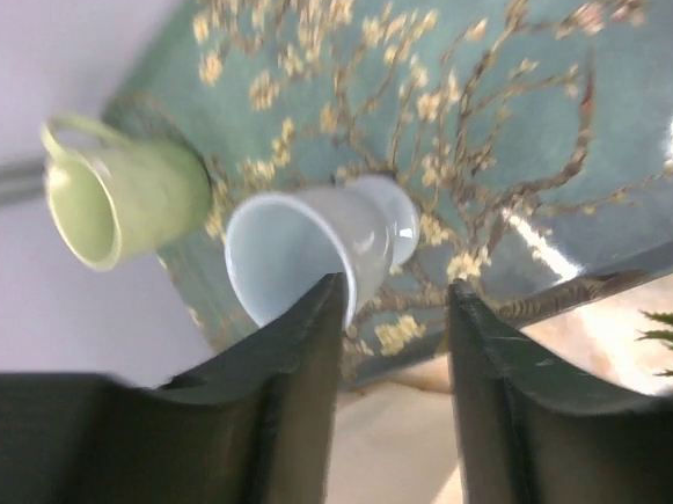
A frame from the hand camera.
Can you tell me if the green mug is too wide for a gripper that opens to 5.7 centimeters? True or false?
=> True
If the robot picked up the green mug, which horizontal direction would it need to carry it to reach the blossom-patterned tray at pixel [545, 80]?
=> Right
Vertically in the image, from the green mug to the blossom-patterned tray at pixel [545, 80]: up or down?
=> Up
